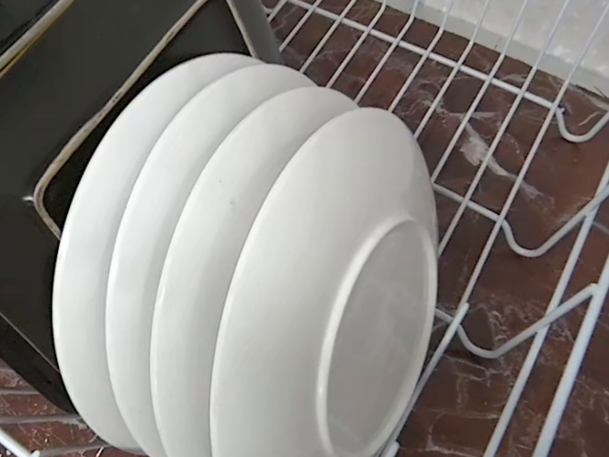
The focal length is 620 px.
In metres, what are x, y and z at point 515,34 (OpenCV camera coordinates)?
(0.177, -0.158, 0.579)

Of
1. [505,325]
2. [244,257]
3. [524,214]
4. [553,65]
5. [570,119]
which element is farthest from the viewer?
[553,65]

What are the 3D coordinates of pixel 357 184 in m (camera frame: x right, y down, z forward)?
(0.020, -0.017, 0.273)

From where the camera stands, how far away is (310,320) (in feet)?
0.83

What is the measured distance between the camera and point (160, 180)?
0.24 metres

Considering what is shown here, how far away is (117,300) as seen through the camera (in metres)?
0.24

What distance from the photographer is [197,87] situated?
270 millimetres

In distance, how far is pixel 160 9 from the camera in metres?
0.27

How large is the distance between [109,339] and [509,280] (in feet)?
0.97

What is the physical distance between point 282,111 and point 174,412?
12.7cm

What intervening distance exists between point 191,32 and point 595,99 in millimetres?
371

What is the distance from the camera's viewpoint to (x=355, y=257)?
268 millimetres

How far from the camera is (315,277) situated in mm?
254

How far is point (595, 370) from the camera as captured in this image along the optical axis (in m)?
0.42

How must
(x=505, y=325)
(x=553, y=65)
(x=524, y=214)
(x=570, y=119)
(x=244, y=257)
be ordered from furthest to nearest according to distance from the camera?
(x=553, y=65) > (x=570, y=119) > (x=524, y=214) > (x=505, y=325) > (x=244, y=257)

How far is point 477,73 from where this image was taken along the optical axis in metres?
0.51

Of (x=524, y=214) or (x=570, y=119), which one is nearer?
(x=524, y=214)

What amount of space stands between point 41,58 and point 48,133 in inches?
1.11

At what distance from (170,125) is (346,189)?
3.09 inches

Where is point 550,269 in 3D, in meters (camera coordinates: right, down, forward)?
(0.162, 0.027, 0.451)

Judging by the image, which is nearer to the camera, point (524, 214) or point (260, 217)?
point (260, 217)

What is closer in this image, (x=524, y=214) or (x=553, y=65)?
(x=524, y=214)

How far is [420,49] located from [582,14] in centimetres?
13.1
